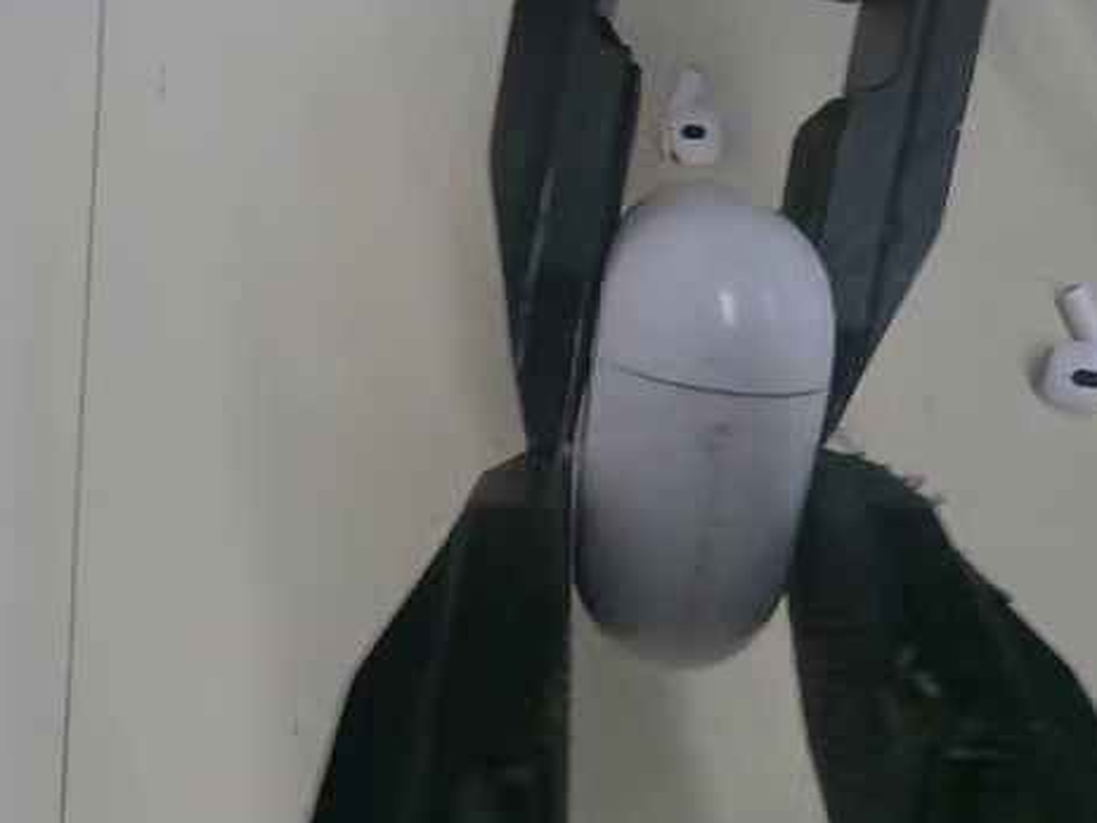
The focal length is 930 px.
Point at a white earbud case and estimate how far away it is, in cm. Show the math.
Location: (705, 433)
Edges: (666, 660), (736, 199)
Span in the image = √((736 - 666)² + (660 - 199)²) = 466 px
Physical span ≈ 4.2 cm
Depth = focal length · physical span / span in the image = 930 · 4.2 / 466 = 8.4 cm
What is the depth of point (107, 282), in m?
0.279
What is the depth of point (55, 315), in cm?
27.8
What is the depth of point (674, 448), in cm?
7.7
